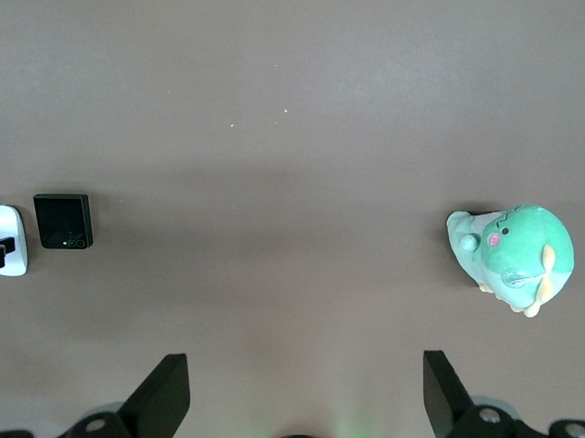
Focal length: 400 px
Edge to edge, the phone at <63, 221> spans 8 cm.
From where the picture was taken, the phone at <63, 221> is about 59 cm away.
